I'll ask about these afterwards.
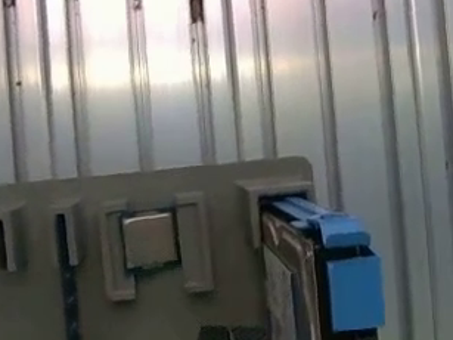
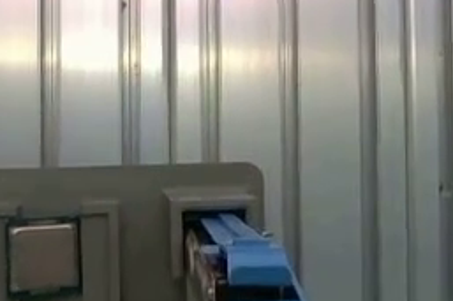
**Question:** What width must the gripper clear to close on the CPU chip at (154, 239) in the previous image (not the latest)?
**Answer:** Roughly 0.032 m

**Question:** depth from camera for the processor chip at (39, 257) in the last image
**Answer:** Roughly 0.326 m

